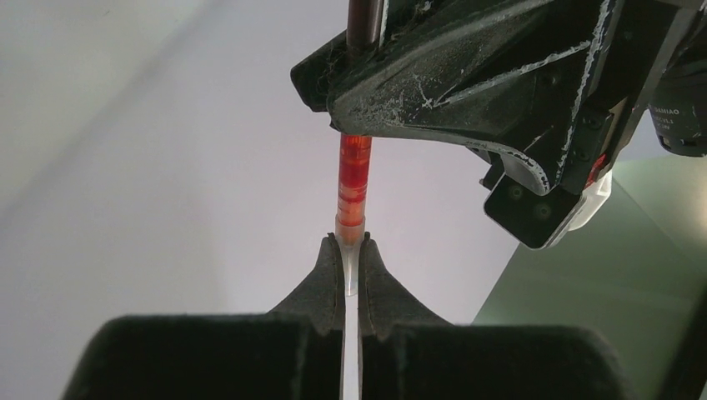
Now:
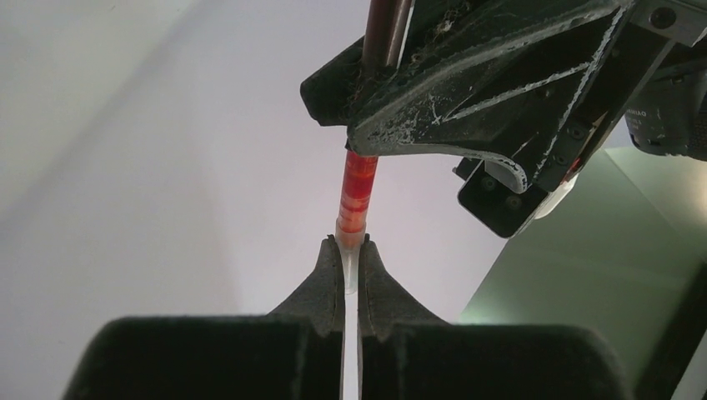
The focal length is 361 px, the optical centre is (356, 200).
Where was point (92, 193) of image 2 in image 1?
[77, 208]
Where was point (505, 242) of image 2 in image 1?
[506, 259]
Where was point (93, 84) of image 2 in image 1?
[84, 95]
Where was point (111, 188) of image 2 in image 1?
[97, 203]
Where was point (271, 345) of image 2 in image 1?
on the gripper
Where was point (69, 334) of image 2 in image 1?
[43, 360]
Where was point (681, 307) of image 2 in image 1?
[689, 329]
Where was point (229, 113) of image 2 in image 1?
[223, 127]
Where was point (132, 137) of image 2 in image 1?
[122, 150]
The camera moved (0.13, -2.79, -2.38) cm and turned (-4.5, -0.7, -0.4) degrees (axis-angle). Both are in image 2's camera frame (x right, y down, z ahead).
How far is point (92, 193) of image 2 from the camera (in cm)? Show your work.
Match in image 1: (77, 208)
Lens distortion: small
With the camera's turn undone = (77, 208) rotated by (4.5, 0.7, 0.4) degrees = (84, 178)
Parallax in y = 178 − 193 = -15 px
Pixels from centre = 178 − 200 = -22 px
Depth = (focal length × move down − pixels from centre × move ahead) ÷ parallax = (361 × (-2.79) − (-22) × (-2.38)) ÷ (-15) = (-1007.19 − 52.36) ÷ (-15) = -1059.55 ÷ (-15) = 70.6 cm
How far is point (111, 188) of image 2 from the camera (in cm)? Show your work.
Match in image 1: (97, 203)
Lens distortion: small
With the camera's turn undone = (97, 203) rotated by (4.5, 0.7, 0.4) degrees = (103, 173)
Parallax in y = 173 − 188 = -15 px
Pixels from centre = 173 − 200 = -27 px
Depth = (focal length × move down − pixels from centre × move ahead) ÷ parallax = (361 × (-2.79) − (-27) × (-2.38)) ÷ (-15) = (-1007.19 − 64.26) ÷ (-15) = -1071.45 ÷ (-15) = 71.4 cm
